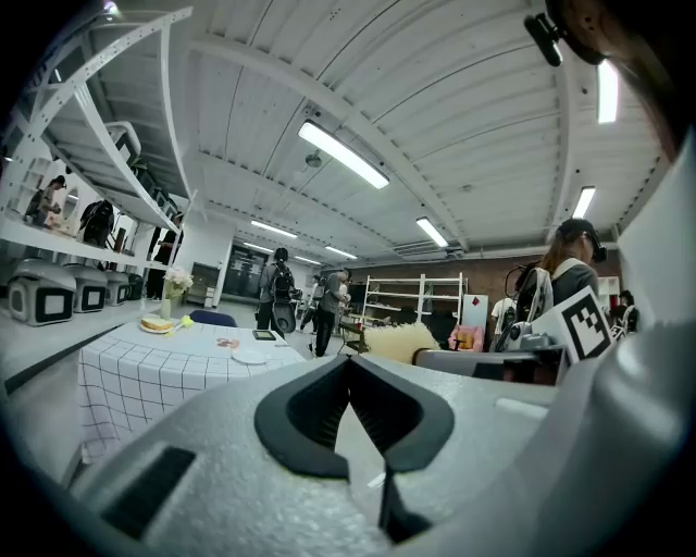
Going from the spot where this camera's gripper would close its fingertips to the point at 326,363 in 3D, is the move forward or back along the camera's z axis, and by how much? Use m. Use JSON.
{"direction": "back", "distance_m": 0.020}

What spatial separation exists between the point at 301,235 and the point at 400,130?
3832 mm

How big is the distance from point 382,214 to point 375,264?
217.0 cm

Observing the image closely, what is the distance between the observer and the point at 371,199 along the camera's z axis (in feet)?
9.426

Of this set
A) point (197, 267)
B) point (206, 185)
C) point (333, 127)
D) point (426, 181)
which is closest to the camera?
point (333, 127)

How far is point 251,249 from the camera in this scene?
183.11 inches

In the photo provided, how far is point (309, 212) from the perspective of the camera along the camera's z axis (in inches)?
142.94

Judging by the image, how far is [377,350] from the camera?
0.144 m

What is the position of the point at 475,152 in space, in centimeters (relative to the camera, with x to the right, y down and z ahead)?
(155.3, -147.9, 142.4)

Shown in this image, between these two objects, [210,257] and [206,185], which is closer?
[206,185]

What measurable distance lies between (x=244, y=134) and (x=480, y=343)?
5201 mm

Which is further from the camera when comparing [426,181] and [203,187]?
[203,187]

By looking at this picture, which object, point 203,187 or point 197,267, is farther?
point 197,267

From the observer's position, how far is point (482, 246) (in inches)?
137.93

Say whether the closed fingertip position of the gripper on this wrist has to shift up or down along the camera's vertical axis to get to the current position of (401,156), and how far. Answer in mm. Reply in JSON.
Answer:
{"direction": "up", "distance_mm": 1539}

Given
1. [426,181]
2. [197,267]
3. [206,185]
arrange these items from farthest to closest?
[197,267], [206,185], [426,181]

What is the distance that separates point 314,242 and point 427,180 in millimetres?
3556

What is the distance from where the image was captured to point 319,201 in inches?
126.12

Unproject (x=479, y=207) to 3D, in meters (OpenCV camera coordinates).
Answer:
(2.326, -1.190, 2.351)

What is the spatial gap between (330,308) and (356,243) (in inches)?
116.64

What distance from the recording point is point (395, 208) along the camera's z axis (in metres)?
2.983

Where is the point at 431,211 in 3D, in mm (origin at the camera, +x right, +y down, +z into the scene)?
(1541, -1162, 2758)

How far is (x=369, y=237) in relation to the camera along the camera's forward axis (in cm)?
409.8

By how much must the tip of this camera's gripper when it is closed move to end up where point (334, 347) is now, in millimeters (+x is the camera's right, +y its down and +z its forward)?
(-270, 1353, 2865)

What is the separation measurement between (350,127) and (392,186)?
1290 millimetres

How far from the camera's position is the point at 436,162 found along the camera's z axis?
1.774 meters

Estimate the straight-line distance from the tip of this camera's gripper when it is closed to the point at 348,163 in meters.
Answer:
2.039
